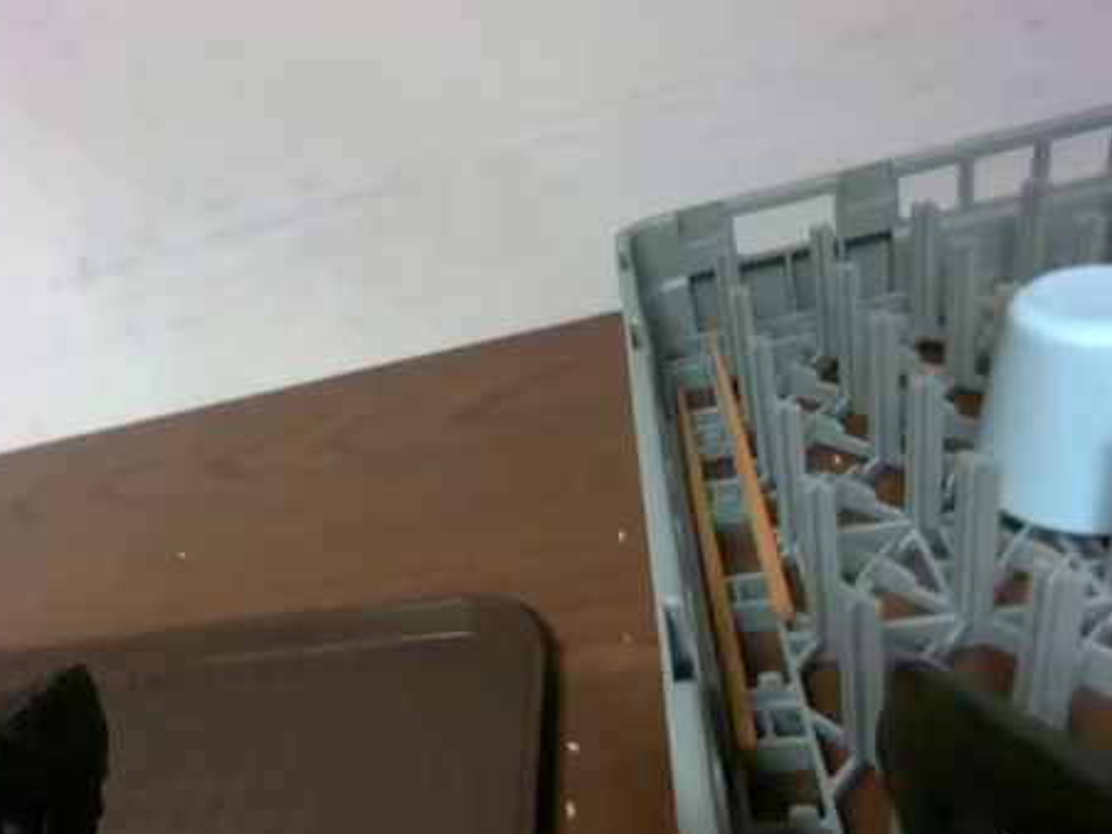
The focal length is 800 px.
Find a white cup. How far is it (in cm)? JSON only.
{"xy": [1098, 366], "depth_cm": 27.6}
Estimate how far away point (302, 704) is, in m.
0.39
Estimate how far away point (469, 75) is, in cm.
53.0
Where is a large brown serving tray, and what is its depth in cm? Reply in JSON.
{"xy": [324, 736], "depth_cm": 36.9}
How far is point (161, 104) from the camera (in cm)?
56.0
